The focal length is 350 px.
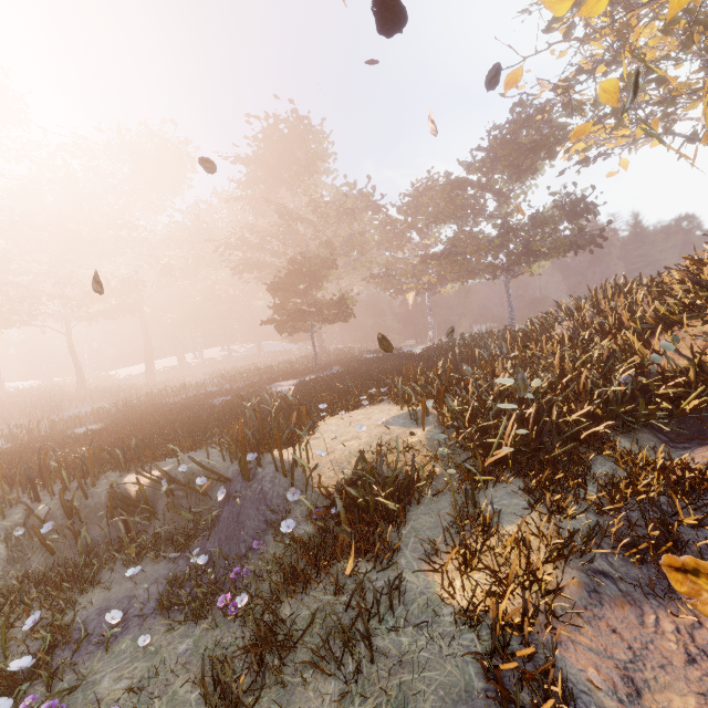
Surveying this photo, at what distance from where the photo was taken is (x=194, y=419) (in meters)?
14.4

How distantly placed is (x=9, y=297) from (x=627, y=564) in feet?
166

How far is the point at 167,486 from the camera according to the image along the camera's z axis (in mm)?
7742

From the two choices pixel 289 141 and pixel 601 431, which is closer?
pixel 601 431

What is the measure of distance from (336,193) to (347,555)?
42879 mm

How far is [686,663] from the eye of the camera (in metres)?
3.50

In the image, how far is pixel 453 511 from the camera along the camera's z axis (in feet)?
19.9

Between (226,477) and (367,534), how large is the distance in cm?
373

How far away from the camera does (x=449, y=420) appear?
859 centimetres

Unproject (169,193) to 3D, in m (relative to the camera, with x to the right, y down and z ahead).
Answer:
(-27.30, -23.86, 52.47)

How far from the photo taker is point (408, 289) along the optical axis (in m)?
52.2

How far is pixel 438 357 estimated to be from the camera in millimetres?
19188

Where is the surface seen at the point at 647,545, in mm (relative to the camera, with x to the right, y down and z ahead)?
(3879, 2535, 4676)

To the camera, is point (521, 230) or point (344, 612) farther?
point (521, 230)

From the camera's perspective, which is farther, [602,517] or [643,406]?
[643,406]

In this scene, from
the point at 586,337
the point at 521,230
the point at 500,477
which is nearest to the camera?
the point at 500,477

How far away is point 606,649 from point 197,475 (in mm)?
8130

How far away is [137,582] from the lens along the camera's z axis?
20.4ft

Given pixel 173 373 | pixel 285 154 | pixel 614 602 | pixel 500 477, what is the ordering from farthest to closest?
1. pixel 173 373
2. pixel 285 154
3. pixel 500 477
4. pixel 614 602

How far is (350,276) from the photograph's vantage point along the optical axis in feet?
150

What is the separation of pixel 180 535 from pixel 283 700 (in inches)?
199

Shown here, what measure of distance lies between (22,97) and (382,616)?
65869 millimetres

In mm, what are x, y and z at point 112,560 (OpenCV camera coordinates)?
(-4921, 4200, 7207)
